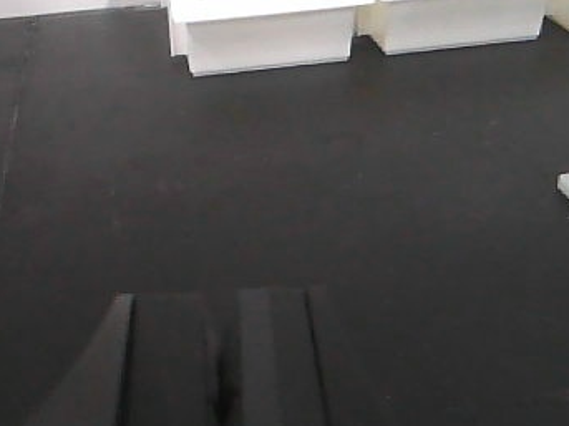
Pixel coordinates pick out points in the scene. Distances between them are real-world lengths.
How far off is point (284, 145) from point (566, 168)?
17.1 centimetres
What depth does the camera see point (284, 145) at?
53.7 centimetres
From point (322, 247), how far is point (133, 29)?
39.5 centimetres
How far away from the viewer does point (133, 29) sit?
74.3 centimetres
